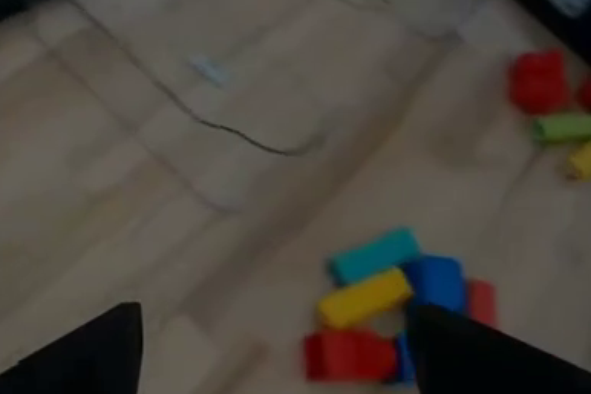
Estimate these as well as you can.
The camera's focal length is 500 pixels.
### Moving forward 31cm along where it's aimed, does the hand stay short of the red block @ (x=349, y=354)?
No.

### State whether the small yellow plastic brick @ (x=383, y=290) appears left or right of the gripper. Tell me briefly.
It's right for the small yellow plastic brick @ (x=383, y=290).

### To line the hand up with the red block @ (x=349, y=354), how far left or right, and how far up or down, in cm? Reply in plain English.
6.3cm to the right and 12.4cm down to line up with the red block @ (x=349, y=354).

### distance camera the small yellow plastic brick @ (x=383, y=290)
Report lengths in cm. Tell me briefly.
About 36.5cm from the camera.

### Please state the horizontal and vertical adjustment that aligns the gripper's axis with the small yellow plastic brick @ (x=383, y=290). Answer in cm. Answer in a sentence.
It's 9.7cm to the right and 10.3cm down in the gripper's frame.

